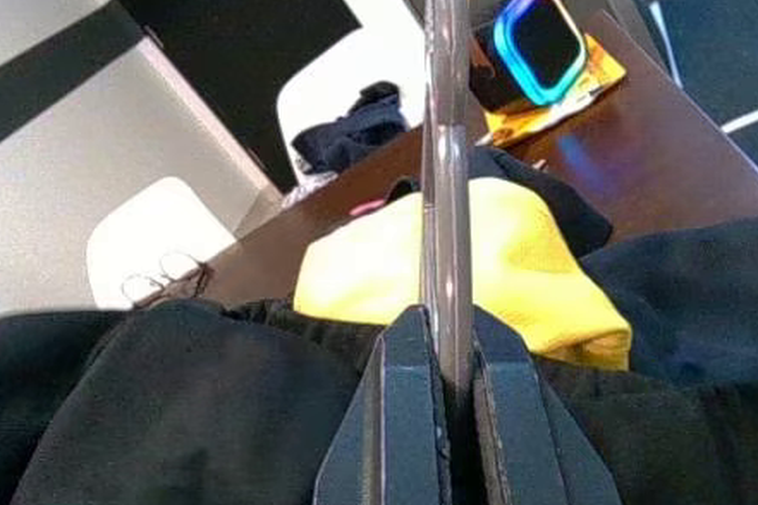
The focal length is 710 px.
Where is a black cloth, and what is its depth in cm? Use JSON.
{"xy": [339, 143], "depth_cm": 104.4}
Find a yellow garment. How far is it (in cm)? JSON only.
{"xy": [358, 275], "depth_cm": 22.7}
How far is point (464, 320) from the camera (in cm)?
9.3
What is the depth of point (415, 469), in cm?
7.2
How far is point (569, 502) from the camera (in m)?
0.069
